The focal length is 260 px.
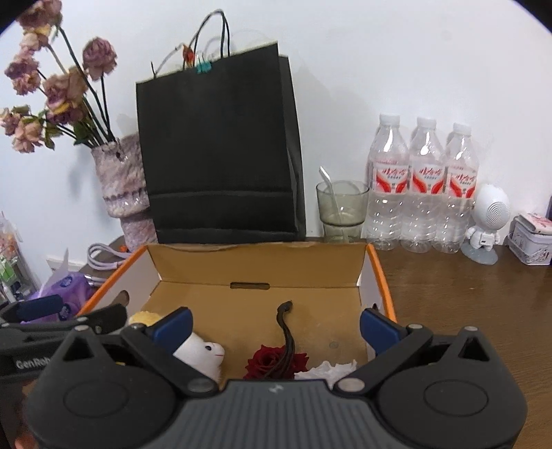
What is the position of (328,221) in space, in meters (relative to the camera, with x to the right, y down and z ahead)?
(0.083, -0.044, 0.409)

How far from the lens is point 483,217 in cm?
33.2

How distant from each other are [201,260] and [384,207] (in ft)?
0.974

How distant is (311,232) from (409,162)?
21.9cm

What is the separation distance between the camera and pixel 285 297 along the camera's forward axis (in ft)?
1.149

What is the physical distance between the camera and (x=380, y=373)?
0.060 meters

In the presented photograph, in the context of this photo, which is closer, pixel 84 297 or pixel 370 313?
pixel 370 313

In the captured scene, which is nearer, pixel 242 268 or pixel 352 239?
pixel 242 268

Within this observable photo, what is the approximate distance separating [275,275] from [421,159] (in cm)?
28.7

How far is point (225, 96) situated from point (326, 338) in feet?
1.114

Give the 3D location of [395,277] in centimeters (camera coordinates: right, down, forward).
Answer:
(18.2, 4.4, 36.4)

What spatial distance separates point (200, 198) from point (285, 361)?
0.282 meters

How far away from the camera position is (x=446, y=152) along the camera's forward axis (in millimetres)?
331

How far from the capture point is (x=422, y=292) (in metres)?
0.325

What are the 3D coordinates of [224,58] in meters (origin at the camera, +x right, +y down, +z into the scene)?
(-0.074, -0.265, 0.280)

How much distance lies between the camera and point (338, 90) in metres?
0.356

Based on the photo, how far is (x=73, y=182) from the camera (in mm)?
599

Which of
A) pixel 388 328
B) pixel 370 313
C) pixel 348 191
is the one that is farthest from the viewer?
pixel 348 191

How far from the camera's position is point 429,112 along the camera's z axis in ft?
1.085

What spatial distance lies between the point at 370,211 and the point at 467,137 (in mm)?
219

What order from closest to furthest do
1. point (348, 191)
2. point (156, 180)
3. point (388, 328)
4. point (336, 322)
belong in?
point (388, 328) < point (336, 322) < point (156, 180) < point (348, 191)

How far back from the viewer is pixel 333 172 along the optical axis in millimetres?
433
